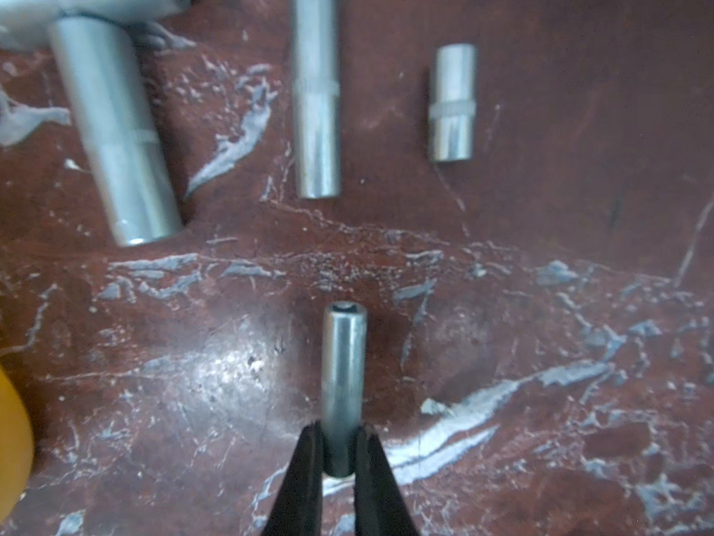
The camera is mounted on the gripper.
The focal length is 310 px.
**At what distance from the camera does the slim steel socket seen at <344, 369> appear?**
The camera is 0.086m from the slim steel socket seen at <344, 369>.

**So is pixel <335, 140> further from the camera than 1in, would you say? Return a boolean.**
true

